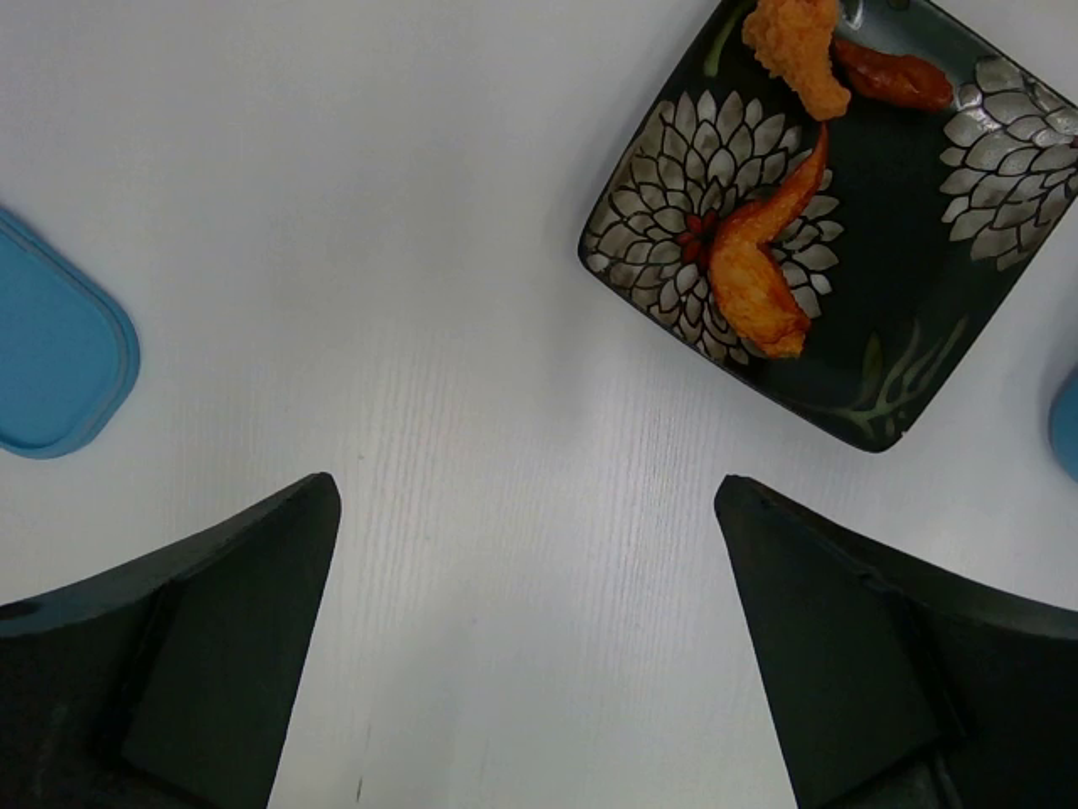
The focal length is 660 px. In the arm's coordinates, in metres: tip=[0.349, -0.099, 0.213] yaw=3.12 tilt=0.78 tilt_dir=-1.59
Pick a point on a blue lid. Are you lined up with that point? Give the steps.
Blue lid: pixel (69, 344)
Where the gripper would land if lowered vertically: (538, 414)
Offset right in the picture ≈ -0.248 m
Offset up in the picture ≈ 0.034 m
Picture right, in the arm's axes = (cos(yaw), sin(yaw)) = (cos(3.12), sin(3.12)) = (-1.000, 0.022)
Picture up, in the arm's axes = (-sin(yaw), cos(yaw)) = (-0.022, -1.000)
Move = offset right × picture right + offset up × picture up = -0.248 × (-1.000, 0.022) + 0.034 × (-0.022, -1.000) = (0.247, -0.039) m
Goal = tip + move = (0.349, -0.099) + (0.247, -0.039) = (0.596, -0.138) m
Distance to move = √(0.247² + (-0.039)²) = 0.250 m
Lined up (within 0.02 m)? 0.250 ≥ 0.02, so no
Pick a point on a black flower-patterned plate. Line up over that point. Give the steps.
Black flower-patterned plate: pixel (933, 209)
Where the gripper would land if lowered vertically: (538, 414)
Offset right in the picture ≈ 0.198 m
Offset up in the picture ≈ 0.108 m
Picture right, in the arm's axes = (cos(yaw), sin(yaw)) = (cos(3.12), sin(3.12)) = (-1.000, 0.022)
Picture up, in the arm's axes = (-sin(yaw), cos(yaw)) = (-0.022, -1.000)
Move = offset right × picture right + offset up × picture up = 0.198 × (-1.000, 0.022) + 0.108 × (-0.022, -1.000) = (-0.200, -0.104) m
Goal = tip + move = (0.349, -0.099) + (-0.200, -0.104) = (0.149, -0.203) m
Distance to move = √((-0.200)² + (-0.104)²) = 0.225 m
Lined up to begin with (within 0.02 m)? 0.225 ≥ 0.02, so no
